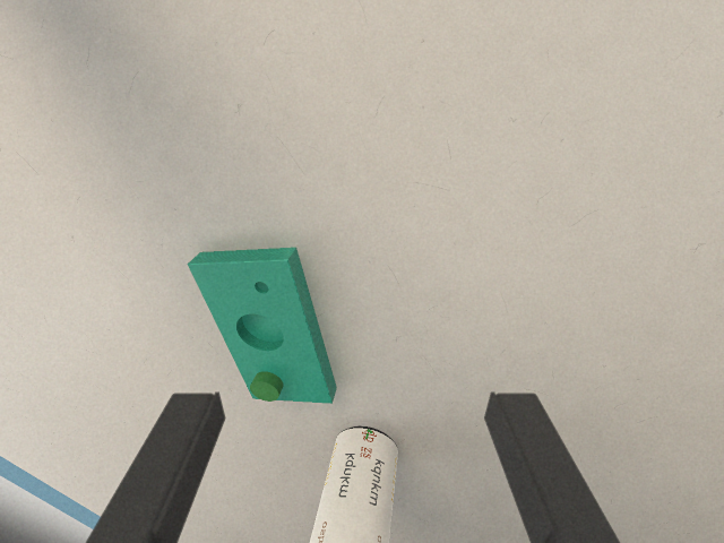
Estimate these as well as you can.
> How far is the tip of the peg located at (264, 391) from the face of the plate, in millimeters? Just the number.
11
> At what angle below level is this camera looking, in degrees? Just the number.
55
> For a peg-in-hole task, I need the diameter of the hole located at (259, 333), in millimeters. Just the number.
40
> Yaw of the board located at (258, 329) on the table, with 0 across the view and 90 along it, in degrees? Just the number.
81
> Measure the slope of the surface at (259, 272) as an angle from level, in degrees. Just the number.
0
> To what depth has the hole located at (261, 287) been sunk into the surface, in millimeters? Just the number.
4
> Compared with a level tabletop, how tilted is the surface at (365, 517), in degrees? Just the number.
90
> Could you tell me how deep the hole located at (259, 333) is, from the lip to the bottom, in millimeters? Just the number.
11
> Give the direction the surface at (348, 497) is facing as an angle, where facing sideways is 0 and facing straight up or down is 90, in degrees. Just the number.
0
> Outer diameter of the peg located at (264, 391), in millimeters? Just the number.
27
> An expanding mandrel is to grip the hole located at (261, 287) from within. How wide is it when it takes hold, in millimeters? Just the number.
11
